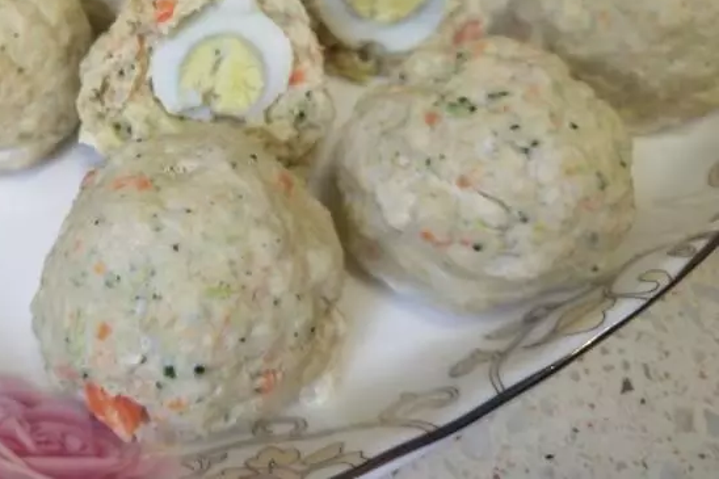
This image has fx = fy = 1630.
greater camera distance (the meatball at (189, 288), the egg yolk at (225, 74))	The egg yolk.
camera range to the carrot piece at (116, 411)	24.8 centimeters.
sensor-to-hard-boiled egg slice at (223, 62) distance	28.5 centimeters.
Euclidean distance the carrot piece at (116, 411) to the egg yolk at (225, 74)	6.6 centimeters.
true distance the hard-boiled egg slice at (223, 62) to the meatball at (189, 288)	5.4 centimeters.
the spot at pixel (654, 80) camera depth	29.0 centimeters.
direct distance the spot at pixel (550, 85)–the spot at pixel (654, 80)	3.5 centimeters.
